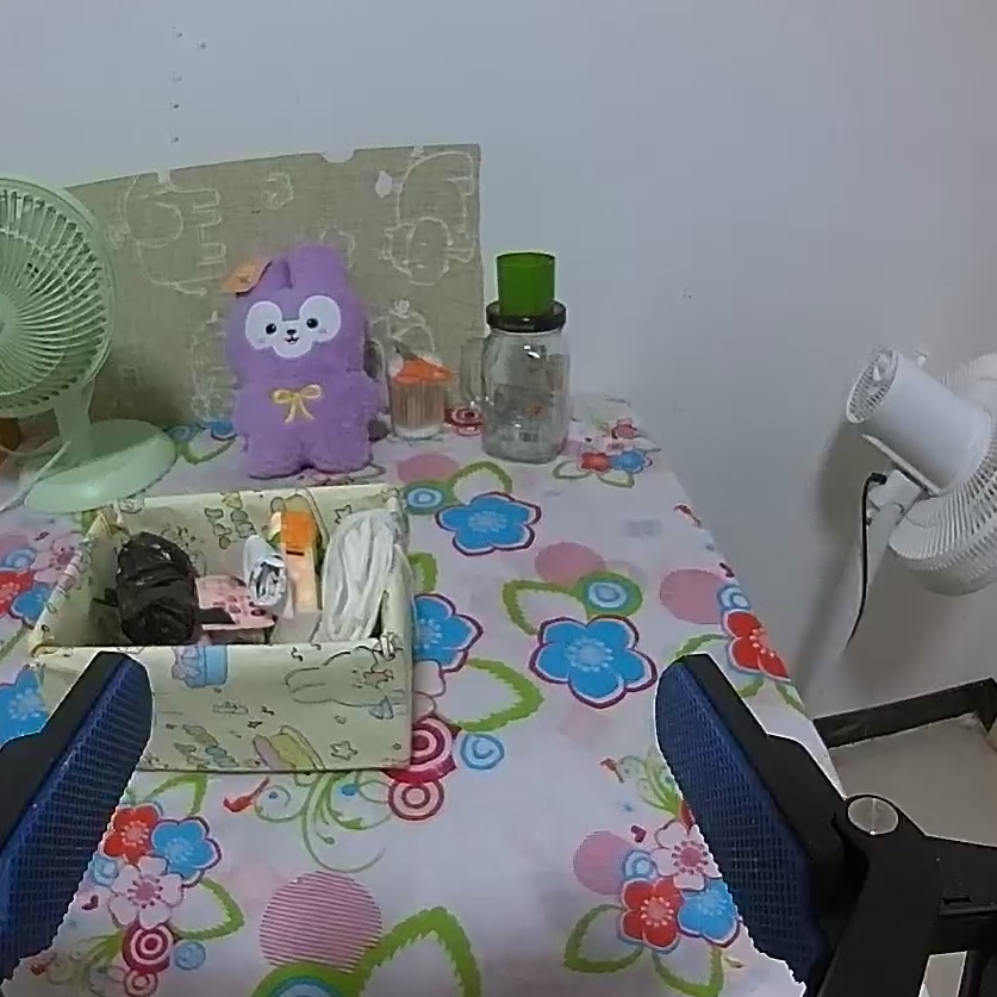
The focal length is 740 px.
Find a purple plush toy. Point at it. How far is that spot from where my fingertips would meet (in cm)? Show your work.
Where the fingertips would meet: pixel (408, 668), depth ≈ 12.9 cm
Purple plush toy: pixel (298, 330), depth ≈ 67.2 cm
Forward = object depth - fingertip depth = 67.2 - 12.9 = 54.3 cm
Right of the fingertips ≈ -9.8 cm
Down from the fingertips ≈ -16.3 cm
Straight-line distance = √(forward² + right² + down²) = √(54.3² + (-9.8)² + (-16.3)²) = 57.5 cm
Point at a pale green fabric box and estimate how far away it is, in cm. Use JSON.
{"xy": [231, 705], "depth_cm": 34.6}
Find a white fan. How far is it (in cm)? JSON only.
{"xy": [986, 442], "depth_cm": 59.1}
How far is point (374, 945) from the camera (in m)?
0.286
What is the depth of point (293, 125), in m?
0.667
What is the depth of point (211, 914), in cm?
30.1
